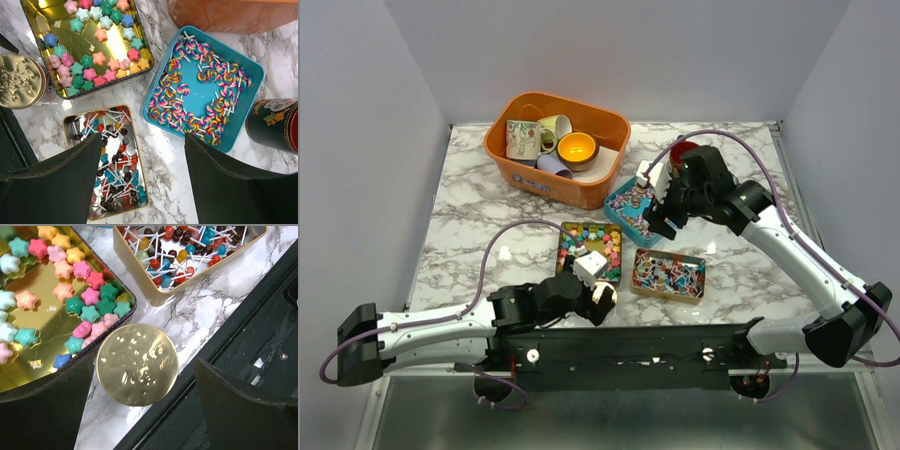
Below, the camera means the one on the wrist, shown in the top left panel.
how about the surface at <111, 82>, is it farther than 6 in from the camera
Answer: yes
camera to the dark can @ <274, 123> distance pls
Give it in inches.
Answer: about 12.7 in
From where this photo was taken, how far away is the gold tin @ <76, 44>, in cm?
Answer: about 33.5 cm
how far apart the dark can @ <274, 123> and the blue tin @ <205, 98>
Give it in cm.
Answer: about 13.3 cm
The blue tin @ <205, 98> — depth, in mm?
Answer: about 383 mm
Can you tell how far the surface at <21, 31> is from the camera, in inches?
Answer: about 12.9 in
